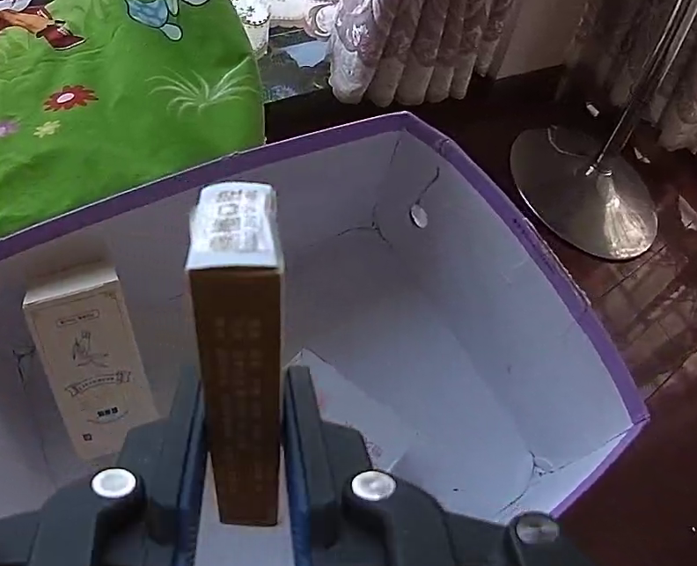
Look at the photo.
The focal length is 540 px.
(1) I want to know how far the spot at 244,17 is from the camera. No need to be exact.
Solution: About 99 cm.
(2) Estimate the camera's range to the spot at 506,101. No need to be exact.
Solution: About 139 cm.
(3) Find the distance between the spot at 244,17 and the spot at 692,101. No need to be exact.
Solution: About 118 cm.
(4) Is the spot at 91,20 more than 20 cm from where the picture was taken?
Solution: Yes.
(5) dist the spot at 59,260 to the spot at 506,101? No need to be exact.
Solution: About 136 cm.
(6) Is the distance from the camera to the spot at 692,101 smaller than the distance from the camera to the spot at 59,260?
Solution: No.
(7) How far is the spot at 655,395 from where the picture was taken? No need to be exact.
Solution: About 104 cm.
